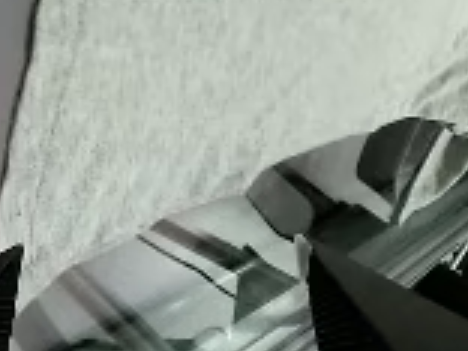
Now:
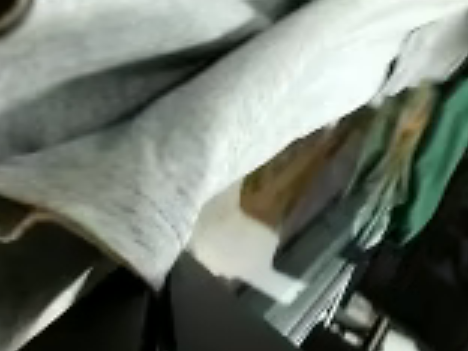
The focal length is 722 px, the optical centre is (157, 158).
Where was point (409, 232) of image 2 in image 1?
out of view
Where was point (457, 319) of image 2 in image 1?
out of view
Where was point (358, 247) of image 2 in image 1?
out of view
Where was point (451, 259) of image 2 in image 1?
out of view
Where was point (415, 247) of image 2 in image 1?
out of view
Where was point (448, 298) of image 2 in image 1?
out of view
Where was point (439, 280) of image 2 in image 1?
out of view
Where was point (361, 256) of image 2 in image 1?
out of view
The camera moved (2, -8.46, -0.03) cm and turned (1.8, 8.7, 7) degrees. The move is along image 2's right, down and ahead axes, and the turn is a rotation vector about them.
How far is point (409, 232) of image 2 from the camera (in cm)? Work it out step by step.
Match in image 1: out of view, so can't triangulate
Depth ~ 97.4 cm
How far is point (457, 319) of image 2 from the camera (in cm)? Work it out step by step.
Match in image 1: out of view, so can't triangulate
Depth ~ 162.6 cm
